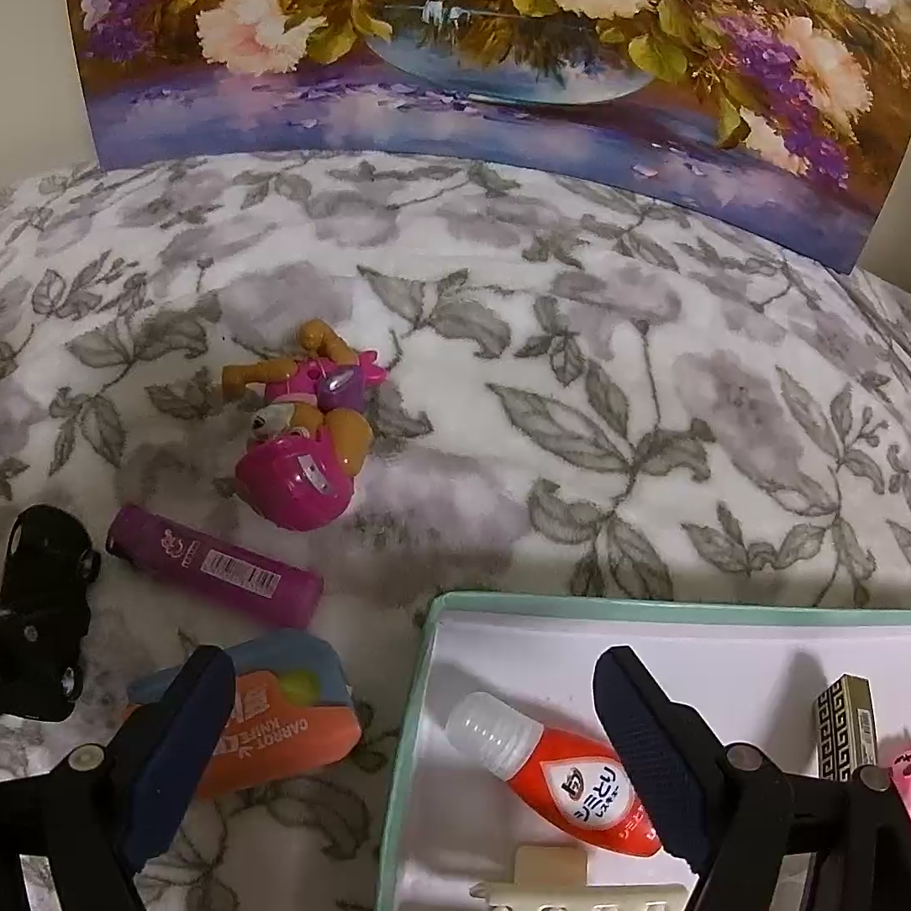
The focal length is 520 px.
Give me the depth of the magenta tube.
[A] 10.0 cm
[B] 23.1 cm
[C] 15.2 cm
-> C
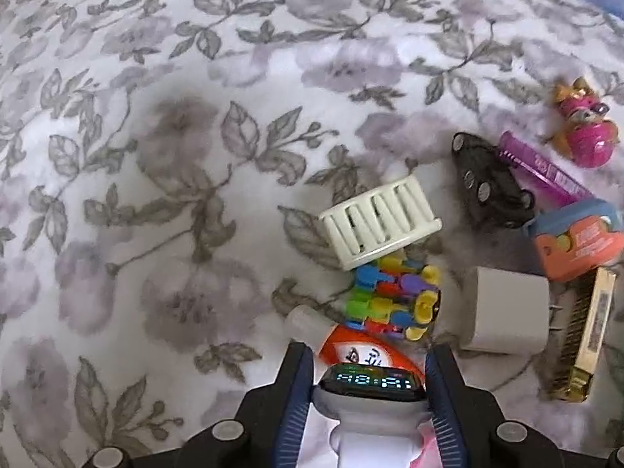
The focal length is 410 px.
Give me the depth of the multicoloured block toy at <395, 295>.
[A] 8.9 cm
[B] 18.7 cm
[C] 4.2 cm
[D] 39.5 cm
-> B
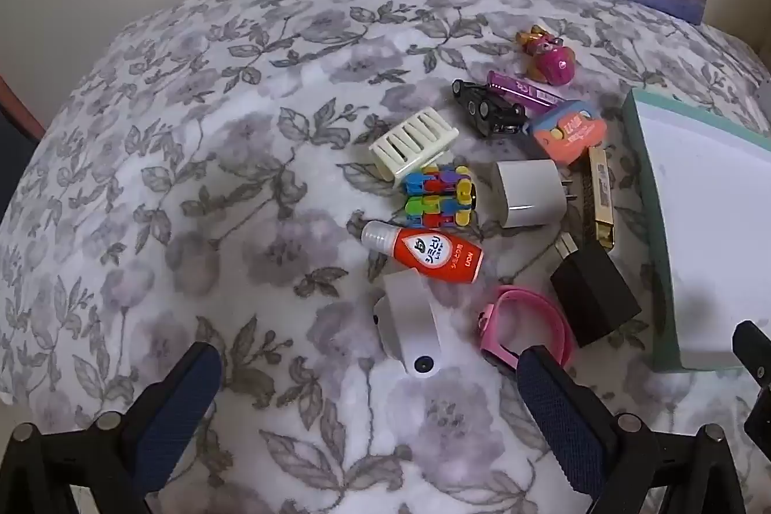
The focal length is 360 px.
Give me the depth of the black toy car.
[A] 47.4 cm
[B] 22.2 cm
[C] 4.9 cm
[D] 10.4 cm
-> B
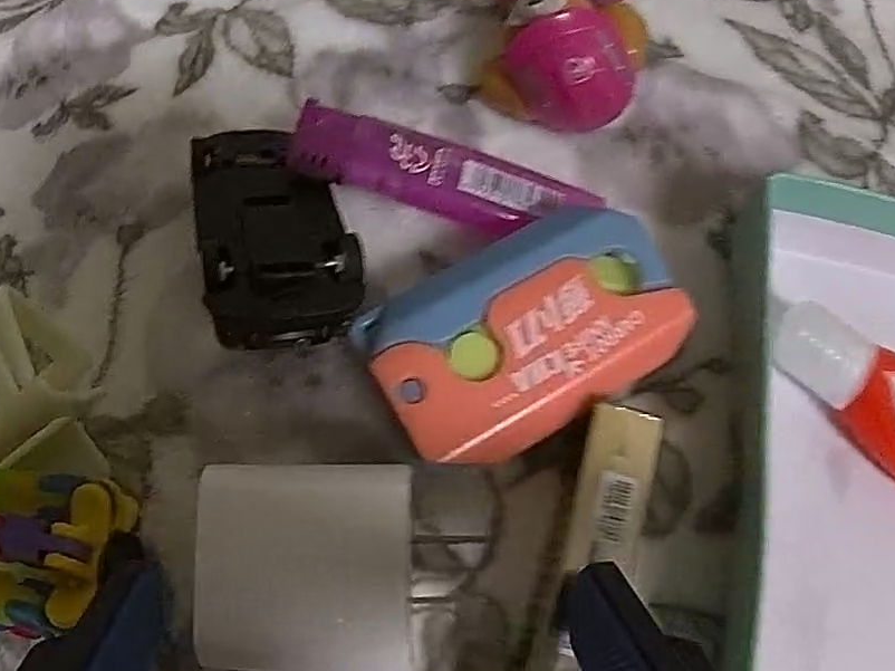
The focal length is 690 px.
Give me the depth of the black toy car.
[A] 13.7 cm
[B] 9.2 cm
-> A
